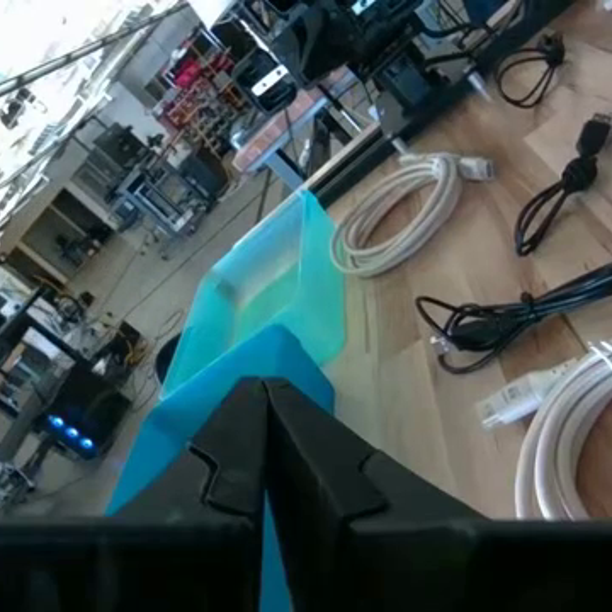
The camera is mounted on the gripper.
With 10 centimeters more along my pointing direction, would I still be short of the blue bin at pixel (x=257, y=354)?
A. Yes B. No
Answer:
A.
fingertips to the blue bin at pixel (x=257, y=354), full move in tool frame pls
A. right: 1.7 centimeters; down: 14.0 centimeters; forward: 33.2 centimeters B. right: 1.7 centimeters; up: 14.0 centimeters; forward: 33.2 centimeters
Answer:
A.
